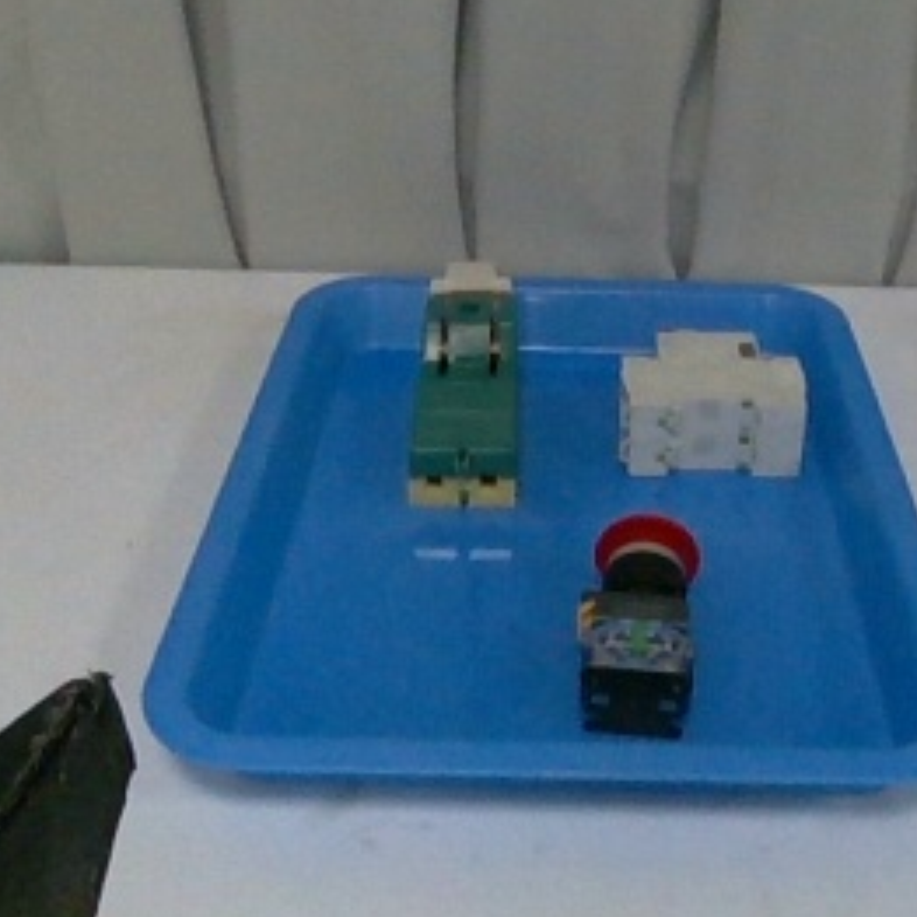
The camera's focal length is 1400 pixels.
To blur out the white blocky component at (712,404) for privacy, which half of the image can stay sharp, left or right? left
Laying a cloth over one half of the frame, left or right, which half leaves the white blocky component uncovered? left
